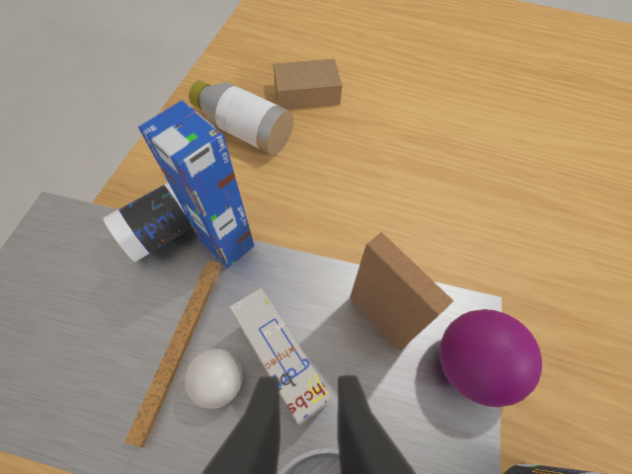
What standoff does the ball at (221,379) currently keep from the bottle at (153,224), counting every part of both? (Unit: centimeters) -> 11.2
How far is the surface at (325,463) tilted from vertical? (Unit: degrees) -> 90
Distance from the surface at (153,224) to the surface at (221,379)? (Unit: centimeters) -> 15.3
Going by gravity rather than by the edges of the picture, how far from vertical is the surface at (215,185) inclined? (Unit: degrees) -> 0
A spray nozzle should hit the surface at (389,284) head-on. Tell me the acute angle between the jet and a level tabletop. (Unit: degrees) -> 0
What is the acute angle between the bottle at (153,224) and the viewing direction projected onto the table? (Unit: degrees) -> 49
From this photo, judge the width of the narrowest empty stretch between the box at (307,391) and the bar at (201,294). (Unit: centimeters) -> 3.9
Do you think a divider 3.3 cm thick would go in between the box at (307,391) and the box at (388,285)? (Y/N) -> Y
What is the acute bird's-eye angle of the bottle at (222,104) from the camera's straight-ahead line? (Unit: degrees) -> 61
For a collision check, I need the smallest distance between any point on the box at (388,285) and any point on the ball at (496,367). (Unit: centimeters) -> 1.7
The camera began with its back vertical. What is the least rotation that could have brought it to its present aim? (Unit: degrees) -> 62
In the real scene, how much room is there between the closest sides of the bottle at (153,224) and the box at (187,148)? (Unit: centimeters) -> 0.5
